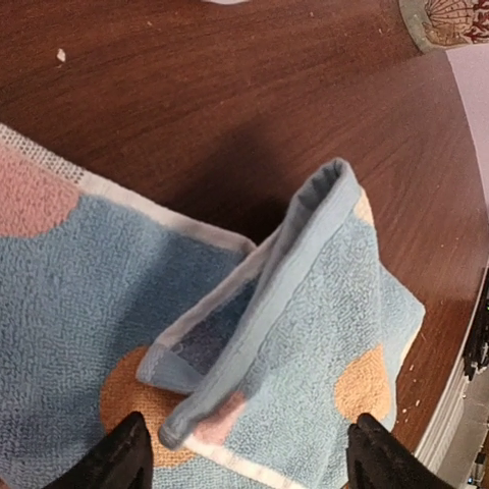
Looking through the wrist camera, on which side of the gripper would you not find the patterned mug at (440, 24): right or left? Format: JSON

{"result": "left"}

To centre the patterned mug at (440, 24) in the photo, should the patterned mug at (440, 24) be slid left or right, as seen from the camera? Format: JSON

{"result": "left"}

